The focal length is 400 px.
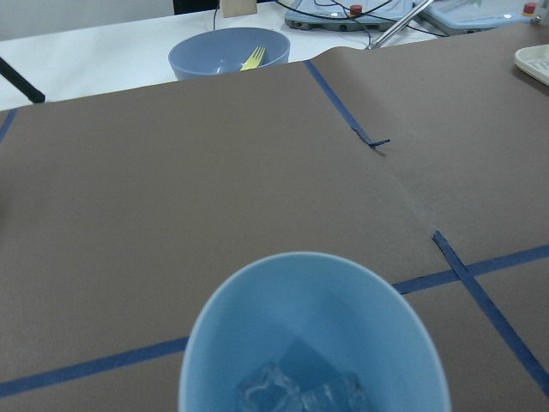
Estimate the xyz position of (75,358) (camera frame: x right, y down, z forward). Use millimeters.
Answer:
(-129, 96, 256)

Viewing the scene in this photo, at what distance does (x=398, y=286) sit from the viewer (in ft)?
0.910

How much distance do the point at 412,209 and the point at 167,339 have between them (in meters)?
0.216

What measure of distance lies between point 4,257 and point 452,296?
13.66 inches

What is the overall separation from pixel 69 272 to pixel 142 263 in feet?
0.185

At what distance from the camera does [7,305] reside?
291 mm

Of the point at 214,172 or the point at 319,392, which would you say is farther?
the point at 214,172

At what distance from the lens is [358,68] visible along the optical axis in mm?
536

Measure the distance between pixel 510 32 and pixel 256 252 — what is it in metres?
0.549

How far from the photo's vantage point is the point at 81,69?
0.859 meters

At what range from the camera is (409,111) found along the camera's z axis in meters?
0.447

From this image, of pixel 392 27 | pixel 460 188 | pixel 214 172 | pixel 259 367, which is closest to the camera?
pixel 259 367

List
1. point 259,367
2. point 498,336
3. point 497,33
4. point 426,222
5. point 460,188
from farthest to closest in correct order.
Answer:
point 497,33
point 460,188
point 426,222
point 498,336
point 259,367

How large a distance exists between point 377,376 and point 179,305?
0.481 feet

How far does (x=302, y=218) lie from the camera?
13.14 inches

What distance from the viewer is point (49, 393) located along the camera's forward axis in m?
0.240

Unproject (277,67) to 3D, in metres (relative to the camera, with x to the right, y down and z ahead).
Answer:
(0.004, -0.197, 0.557)

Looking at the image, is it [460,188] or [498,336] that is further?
[460,188]

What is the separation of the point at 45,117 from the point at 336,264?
1.515 ft

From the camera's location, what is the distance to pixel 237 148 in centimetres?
41.6

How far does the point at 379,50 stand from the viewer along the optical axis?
0.576m

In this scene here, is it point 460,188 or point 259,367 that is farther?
point 460,188

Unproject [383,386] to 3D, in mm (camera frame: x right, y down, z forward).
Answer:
(51, 84, 188)
